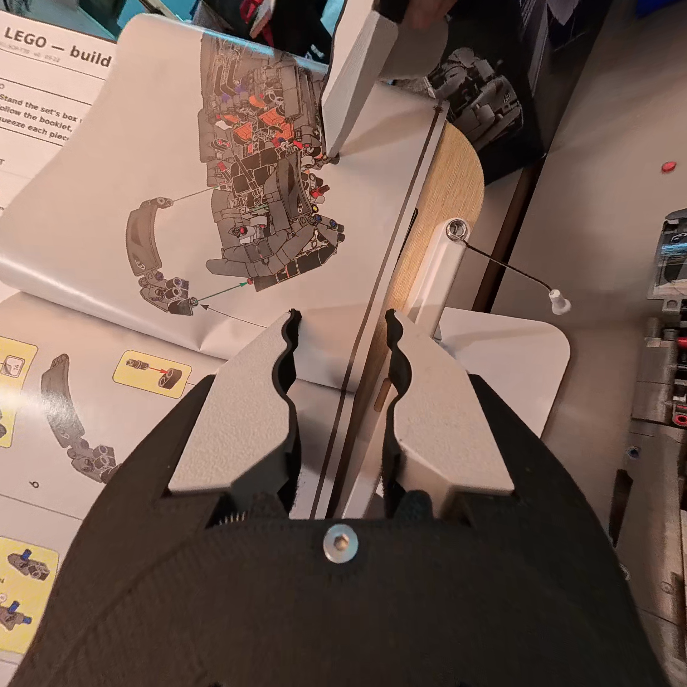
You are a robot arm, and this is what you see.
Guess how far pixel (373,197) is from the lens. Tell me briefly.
The camera is separated from pixel (373,197) by 17 cm.

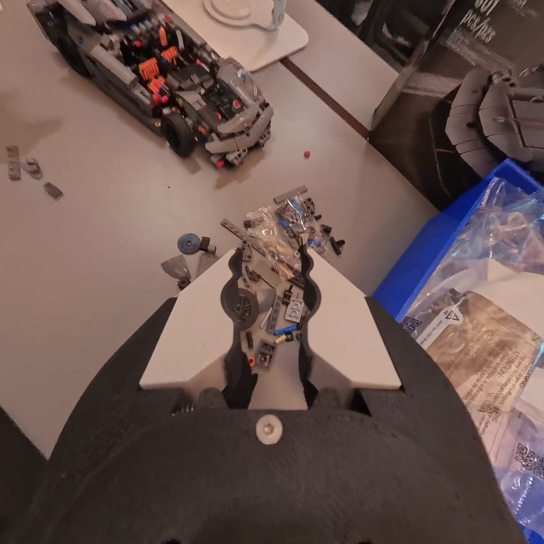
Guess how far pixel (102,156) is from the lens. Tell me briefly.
The camera is separated from pixel (102,156) by 26 cm.

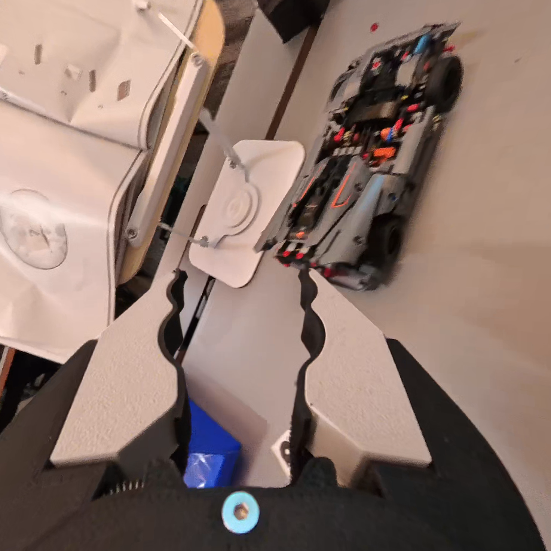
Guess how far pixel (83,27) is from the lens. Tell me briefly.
The camera is separated from pixel (83,27) by 32 cm.

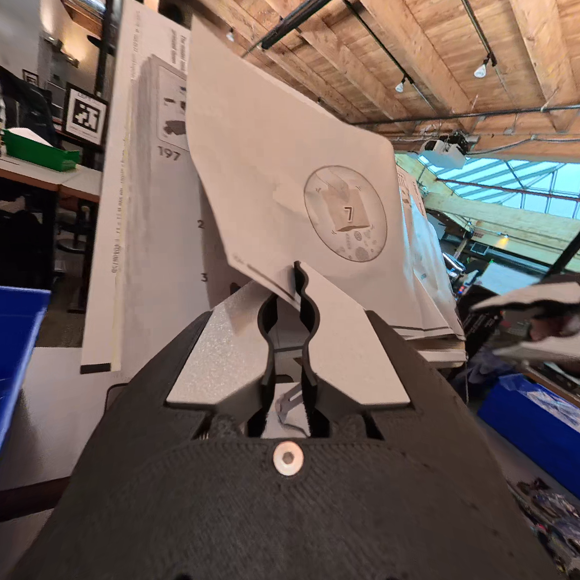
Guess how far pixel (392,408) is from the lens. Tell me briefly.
The camera is separated from pixel (392,408) by 6 cm.

